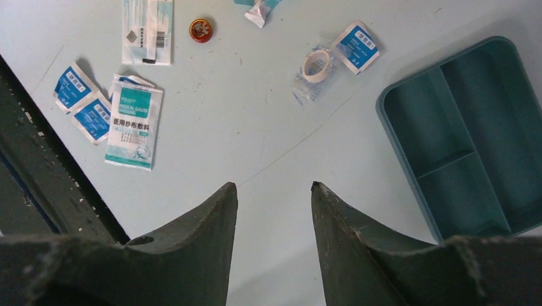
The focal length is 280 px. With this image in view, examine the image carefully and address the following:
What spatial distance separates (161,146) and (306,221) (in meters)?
0.20

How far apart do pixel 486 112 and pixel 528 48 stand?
8.6 cm

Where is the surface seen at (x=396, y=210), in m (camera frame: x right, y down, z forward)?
(0.154, 0.070, 0.340)

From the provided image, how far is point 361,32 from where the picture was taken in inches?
12.54

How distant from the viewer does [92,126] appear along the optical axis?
34.3cm

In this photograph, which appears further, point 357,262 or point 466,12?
point 466,12

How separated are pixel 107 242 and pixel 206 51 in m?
0.27

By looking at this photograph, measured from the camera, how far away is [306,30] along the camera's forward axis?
0.33 m

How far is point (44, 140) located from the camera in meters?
0.35

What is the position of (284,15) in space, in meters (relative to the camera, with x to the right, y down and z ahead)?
(0.016, -0.161, 0.326)

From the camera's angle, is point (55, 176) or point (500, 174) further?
point (55, 176)

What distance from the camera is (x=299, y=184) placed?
1.125 ft

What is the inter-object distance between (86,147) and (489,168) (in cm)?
49.4

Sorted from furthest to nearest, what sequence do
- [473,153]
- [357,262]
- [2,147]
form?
[2,147] > [473,153] > [357,262]

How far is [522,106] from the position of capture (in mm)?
309

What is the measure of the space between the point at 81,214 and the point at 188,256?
1.212 feet

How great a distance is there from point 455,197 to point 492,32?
0.644 ft

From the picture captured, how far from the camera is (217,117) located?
1.117ft

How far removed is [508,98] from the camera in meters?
0.32

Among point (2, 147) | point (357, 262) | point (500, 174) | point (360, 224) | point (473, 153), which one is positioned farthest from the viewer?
point (2, 147)

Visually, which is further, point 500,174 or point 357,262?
point 500,174

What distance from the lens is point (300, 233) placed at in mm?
348

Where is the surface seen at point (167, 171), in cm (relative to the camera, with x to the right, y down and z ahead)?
(-12.8, 2.4, 34.9)
